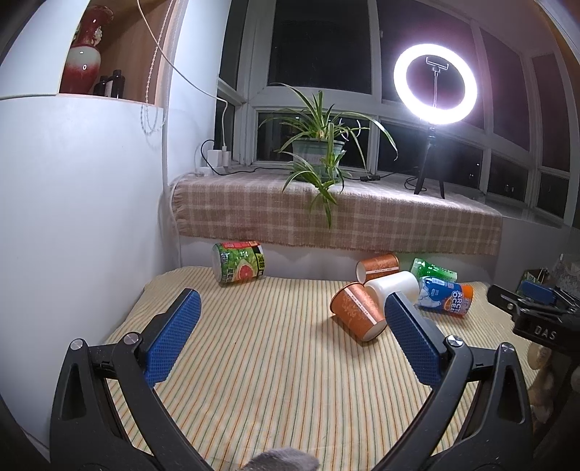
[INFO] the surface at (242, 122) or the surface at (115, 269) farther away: the surface at (242, 122)
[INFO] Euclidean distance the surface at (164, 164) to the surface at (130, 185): 12.7 centimeters
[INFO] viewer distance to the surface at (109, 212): 31.5 centimeters
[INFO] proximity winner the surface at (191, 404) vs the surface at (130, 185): the surface at (191, 404)
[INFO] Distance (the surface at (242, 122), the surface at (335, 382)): 119.3 centimeters
